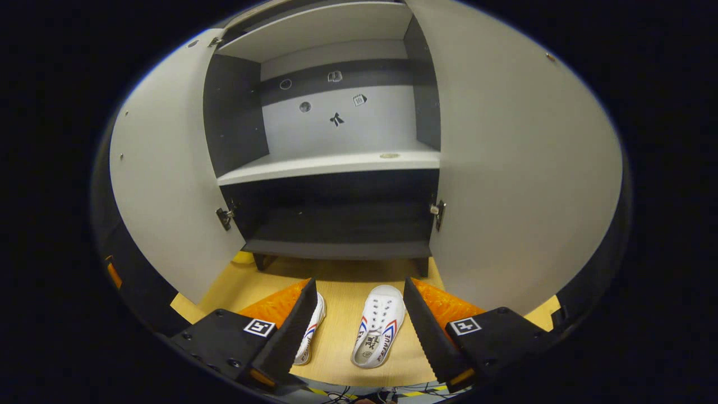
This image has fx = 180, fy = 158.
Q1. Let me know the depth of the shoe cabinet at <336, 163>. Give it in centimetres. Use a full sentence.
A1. In camera coordinates, the shoe cabinet at <336, 163> has a depth of 26 centimetres.

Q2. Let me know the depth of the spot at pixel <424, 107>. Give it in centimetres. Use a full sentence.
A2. In camera coordinates, the spot at pixel <424, 107> has a depth of 33 centimetres.

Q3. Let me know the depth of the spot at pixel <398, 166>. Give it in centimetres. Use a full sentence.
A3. In camera coordinates, the spot at pixel <398, 166> has a depth of 24 centimetres.

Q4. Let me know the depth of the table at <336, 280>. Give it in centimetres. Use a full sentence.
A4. In camera coordinates, the table at <336, 280> has a depth of 42 centimetres.

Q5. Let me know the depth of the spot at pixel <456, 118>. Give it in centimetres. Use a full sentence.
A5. In camera coordinates, the spot at pixel <456, 118> has a depth of 18 centimetres.

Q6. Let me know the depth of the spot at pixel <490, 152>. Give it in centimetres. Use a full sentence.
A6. In camera coordinates, the spot at pixel <490, 152> has a depth of 13 centimetres.

